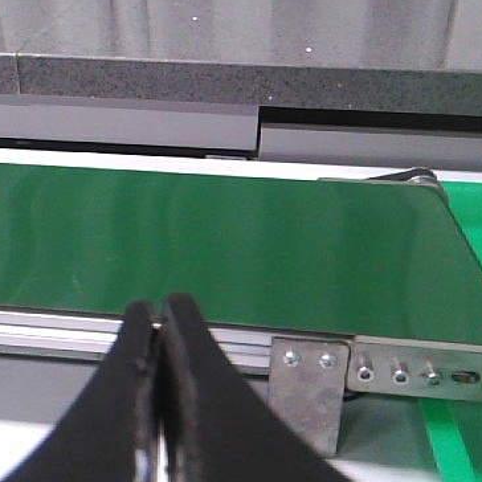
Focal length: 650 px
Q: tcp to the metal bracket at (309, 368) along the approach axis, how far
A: Close to 0.148 m.
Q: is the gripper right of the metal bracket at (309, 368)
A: no
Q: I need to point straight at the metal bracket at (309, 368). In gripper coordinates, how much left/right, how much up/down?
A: Move 0.066 m right and 0.116 m down.
